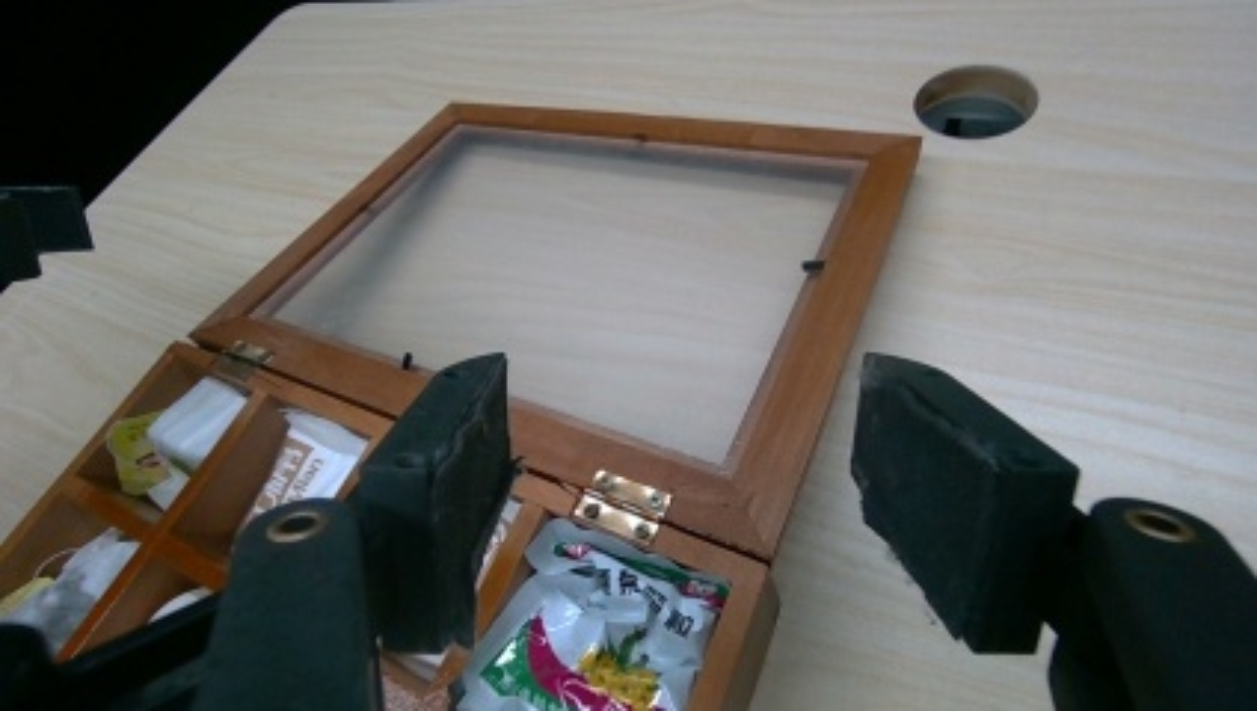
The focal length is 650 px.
Would a depth camera at this viewpoint give the lid at (644, 250) a lesser depth reading than the hinge at (621, 505)? No.
To stretch a string straight from the camera to one object, which needs the longer string, the lid at (644, 250) or the hinge at (621, 505)? The lid.
